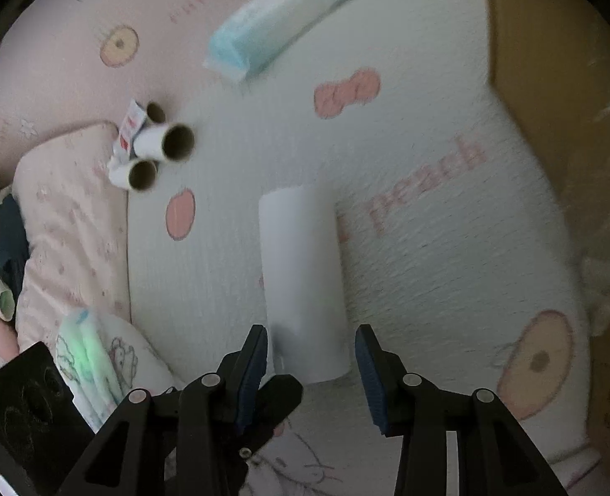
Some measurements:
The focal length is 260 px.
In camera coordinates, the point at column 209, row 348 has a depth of 8 inches.
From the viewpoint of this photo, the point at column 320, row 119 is 6 inches away.
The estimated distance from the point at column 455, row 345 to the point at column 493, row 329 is 1 inch.
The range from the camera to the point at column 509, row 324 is 4 inches.
